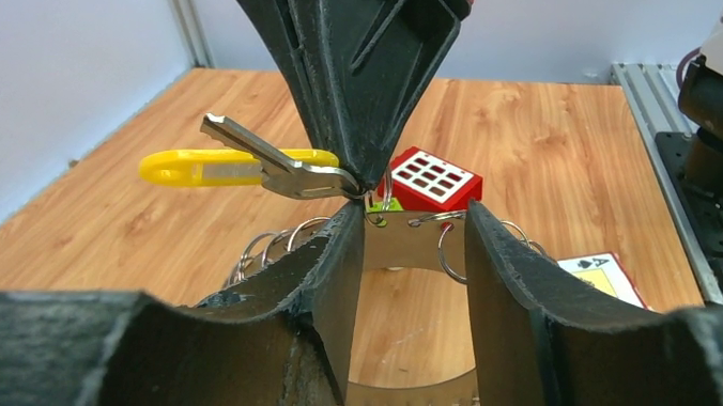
Q: How far are the gripper fingertips from the yellow-tagged key at pixel (279, 173)? Use inches. Return JSON.
A: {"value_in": 1.9}
